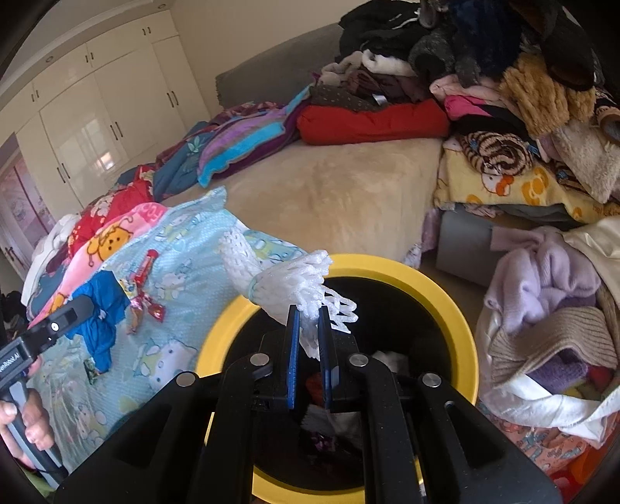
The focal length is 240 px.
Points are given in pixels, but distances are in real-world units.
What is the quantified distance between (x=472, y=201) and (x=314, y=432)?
2.145 feet

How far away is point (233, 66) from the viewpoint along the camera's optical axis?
1760 millimetres

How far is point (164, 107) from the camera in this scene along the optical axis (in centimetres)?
209.2

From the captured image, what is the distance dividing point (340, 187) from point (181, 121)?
2939 millimetres

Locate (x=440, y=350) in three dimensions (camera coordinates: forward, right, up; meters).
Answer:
(0.193, 0.129, -0.094)

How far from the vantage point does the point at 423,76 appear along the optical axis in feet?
1.625

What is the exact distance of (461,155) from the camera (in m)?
0.529

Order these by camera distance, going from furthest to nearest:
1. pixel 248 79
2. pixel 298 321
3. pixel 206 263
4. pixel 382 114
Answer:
pixel 248 79 → pixel 382 114 → pixel 206 263 → pixel 298 321

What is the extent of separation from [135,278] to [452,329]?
557mm

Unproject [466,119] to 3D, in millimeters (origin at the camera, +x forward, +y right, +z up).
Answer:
(479, 445, 380)

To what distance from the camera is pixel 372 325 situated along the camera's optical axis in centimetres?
29.5

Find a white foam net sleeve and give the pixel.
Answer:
[286,282]

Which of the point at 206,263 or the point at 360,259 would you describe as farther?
the point at 206,263

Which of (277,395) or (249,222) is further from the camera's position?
(249,222)

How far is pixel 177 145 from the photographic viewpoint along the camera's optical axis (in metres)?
1.253

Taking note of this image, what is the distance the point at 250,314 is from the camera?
0.269 meters

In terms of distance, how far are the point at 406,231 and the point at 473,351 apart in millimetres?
450

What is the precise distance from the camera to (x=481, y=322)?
32.3cm

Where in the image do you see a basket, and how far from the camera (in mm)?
[457,323], 178 mm
